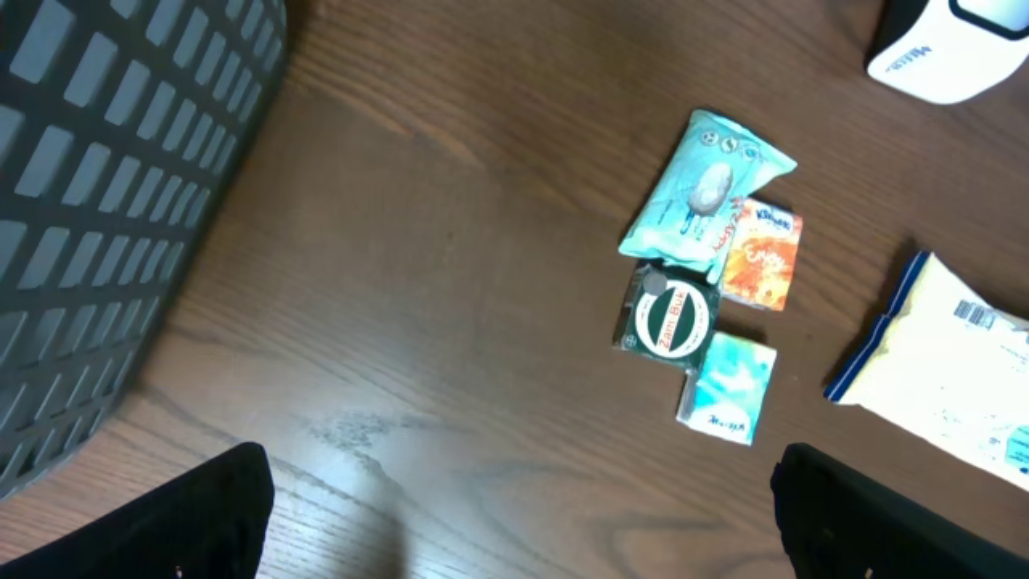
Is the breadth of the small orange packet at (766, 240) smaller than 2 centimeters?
Nope

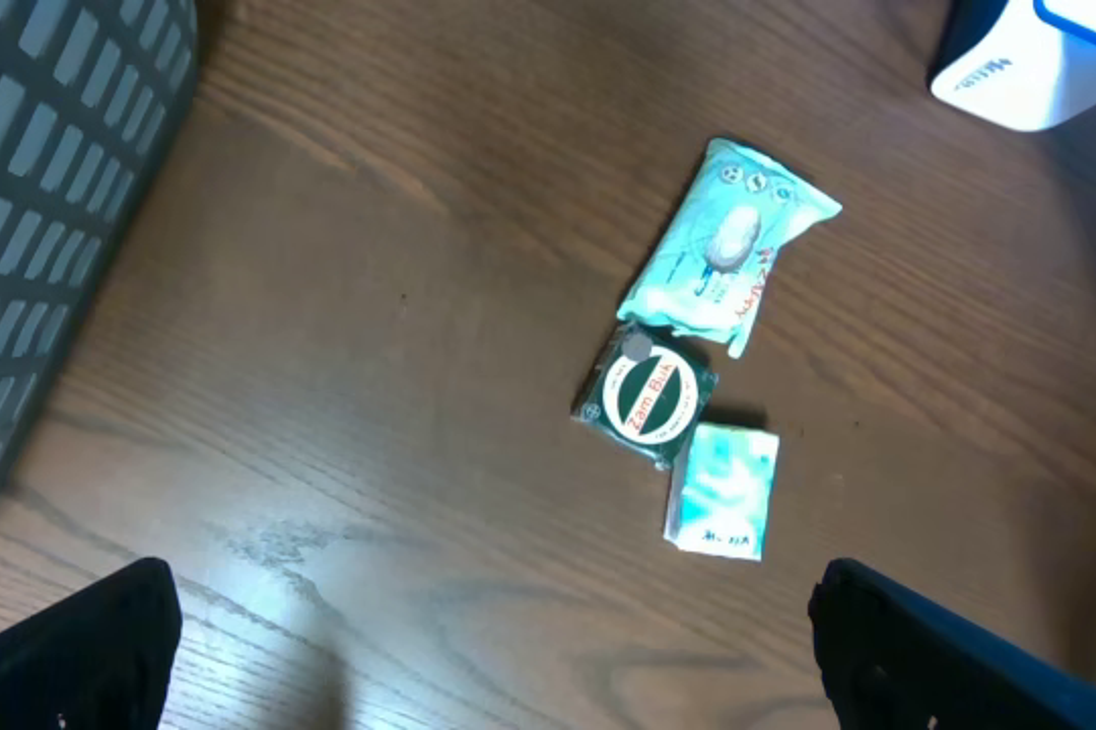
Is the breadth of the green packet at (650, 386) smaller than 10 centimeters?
Yep

